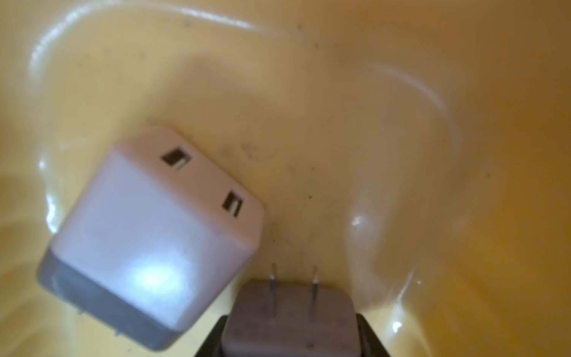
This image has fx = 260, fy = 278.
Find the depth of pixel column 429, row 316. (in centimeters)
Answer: 8.9 centimeters
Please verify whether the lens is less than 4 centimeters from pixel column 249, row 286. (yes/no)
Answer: no
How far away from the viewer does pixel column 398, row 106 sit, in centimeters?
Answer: 7.3 centimeters
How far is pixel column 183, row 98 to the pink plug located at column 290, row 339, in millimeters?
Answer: 72 millimeters
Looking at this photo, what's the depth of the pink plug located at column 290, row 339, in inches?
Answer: 2.9 inches
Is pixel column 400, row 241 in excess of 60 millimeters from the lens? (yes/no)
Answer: yes
